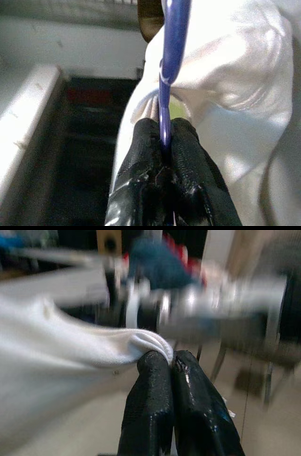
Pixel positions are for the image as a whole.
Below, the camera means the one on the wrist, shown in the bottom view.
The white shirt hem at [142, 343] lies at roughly 92 mm from the camera.
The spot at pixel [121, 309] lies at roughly 212 mm from the camera.
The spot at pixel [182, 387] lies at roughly 65 mm from the camera.
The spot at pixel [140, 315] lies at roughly 220 mm from the camera.
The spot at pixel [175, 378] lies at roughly 72 mm from the camera.
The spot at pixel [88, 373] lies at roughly 103 mm from the camera.
